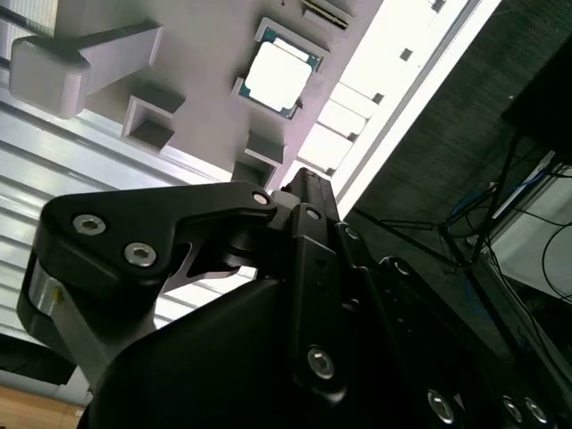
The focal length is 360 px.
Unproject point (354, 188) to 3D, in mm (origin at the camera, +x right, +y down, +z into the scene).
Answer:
(69, -23, 351)

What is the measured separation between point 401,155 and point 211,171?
3.320 feet

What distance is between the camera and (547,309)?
1.500m

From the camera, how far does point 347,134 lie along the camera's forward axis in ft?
1.062

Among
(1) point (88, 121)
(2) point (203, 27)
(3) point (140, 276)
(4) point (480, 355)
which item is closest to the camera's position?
(3) point (140, 276)

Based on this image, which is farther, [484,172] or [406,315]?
[484,172]

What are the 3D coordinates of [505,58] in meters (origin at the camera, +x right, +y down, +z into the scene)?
(0.661, -0.459, 1.048)

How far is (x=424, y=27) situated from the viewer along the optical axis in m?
0.274

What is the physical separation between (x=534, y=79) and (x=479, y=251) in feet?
1.829

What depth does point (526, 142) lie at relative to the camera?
1172 mm

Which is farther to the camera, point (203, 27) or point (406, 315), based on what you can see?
point (203, 27)

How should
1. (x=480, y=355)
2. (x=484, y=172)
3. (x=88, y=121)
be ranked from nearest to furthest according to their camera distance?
1. (x=480, y=355)
2. (x=88, y=121)
3. (x=484, y=172)

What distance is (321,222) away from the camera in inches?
4.90

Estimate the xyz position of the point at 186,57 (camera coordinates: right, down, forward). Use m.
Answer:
(-0.079, -0.124, 0.283)

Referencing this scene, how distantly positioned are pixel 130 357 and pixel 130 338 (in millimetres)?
13

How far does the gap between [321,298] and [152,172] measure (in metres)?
0.304

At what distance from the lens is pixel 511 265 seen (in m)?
1.301

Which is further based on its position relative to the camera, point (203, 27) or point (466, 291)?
point (466, 291)

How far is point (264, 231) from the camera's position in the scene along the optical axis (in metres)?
0.113

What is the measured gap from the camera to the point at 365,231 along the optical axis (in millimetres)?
1370

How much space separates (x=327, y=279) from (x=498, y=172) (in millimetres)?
1384

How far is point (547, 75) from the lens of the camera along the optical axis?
104.8 centimetres

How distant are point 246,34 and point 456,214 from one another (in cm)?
114.0
